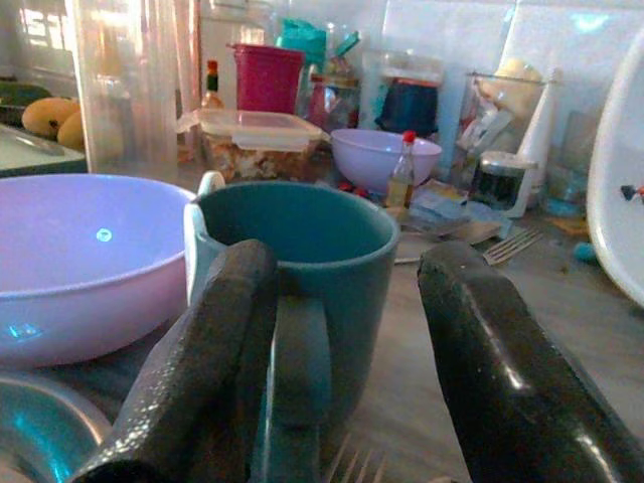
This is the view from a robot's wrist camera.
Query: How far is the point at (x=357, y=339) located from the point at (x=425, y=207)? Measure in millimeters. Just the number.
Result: 359
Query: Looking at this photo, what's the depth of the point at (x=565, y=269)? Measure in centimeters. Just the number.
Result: 37
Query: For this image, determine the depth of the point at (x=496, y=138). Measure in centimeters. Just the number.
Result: 54
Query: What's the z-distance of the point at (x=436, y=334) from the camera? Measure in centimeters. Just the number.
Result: 9
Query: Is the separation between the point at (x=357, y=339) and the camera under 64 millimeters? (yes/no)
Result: no
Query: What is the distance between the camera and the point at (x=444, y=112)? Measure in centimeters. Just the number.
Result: 64
